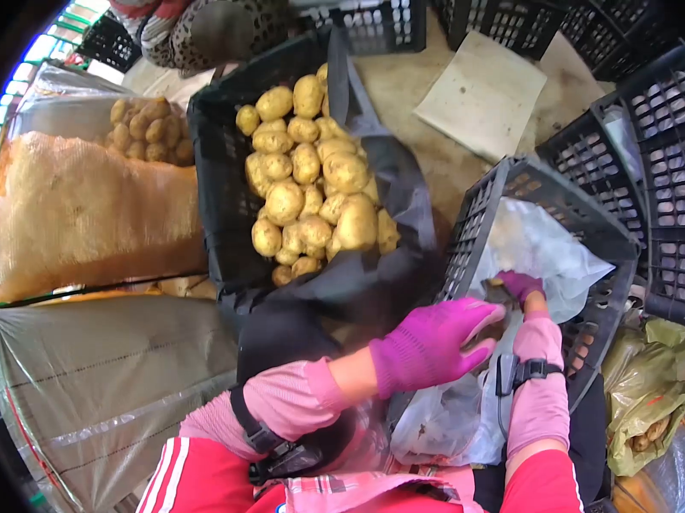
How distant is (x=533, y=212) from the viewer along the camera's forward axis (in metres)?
0.398

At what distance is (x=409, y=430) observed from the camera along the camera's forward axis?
33.6cm

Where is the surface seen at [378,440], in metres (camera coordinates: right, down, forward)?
(0.062, 0.340, 0.399)

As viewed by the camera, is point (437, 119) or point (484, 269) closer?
point (484, 269)

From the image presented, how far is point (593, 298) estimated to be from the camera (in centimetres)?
33.9

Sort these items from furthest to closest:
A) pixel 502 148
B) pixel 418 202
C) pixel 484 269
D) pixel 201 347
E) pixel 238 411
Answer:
pixel 502 148 → pixel 484 269 → pixel 201 347 → pixel 418 202 → pixel 238 411

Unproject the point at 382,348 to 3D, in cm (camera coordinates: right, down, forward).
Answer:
(3.8, 9.0, 24.4)

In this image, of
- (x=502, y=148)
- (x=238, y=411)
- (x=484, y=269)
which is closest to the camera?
(x=238, y=411)

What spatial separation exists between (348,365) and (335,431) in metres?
0.384

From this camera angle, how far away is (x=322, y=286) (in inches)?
14.55

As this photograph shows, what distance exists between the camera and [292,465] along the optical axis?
8.91 inches

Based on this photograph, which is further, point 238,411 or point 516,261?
point 516,261

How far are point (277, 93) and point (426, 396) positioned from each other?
66.0 centimetres

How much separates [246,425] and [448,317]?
243 millimetres

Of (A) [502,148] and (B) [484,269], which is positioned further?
(A) [502,148]

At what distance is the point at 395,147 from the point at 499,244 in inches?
10.73

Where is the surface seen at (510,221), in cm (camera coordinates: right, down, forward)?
(31.4, -7.2, 42.1)

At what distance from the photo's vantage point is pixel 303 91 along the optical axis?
481 mm

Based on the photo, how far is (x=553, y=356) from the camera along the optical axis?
0.919ft

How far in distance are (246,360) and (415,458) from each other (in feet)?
1.092

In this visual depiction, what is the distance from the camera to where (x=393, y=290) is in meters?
0.351

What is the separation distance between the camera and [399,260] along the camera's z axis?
13.20 inches

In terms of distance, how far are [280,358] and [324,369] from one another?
0.065m
